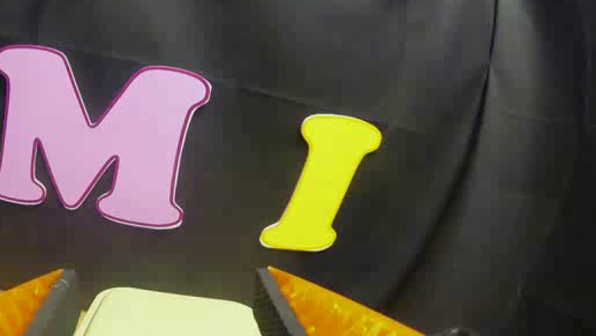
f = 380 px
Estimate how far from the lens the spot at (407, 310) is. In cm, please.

Estimated at 81.0 cm.

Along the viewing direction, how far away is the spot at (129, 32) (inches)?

19.1 in from the camera.

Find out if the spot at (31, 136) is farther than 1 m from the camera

No.

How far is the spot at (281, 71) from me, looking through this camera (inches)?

I'd say 23.2 in.

